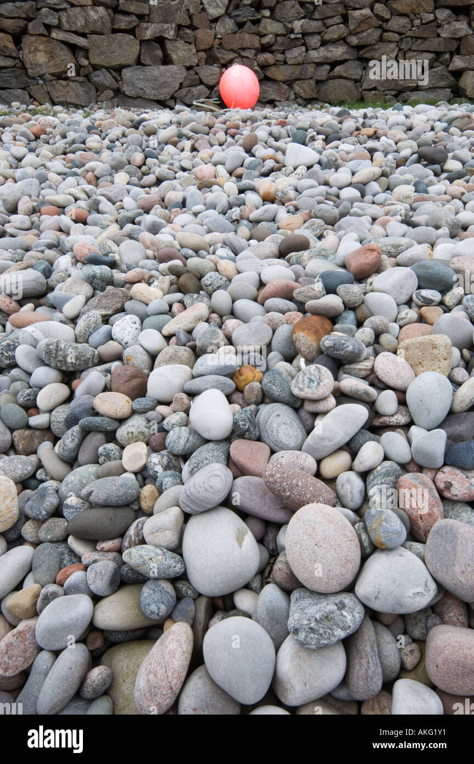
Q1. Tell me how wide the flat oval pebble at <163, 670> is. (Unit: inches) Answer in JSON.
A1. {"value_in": 2.5}

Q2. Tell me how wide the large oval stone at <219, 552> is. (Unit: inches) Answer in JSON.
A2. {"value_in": 4.6}

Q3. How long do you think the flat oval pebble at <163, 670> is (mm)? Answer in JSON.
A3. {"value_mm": 141}

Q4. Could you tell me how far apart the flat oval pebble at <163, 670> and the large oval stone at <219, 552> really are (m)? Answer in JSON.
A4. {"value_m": 0.182}

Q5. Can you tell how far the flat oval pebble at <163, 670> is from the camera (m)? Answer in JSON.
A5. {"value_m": 0.773}

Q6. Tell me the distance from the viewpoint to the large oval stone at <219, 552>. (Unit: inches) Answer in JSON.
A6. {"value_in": 33.5}

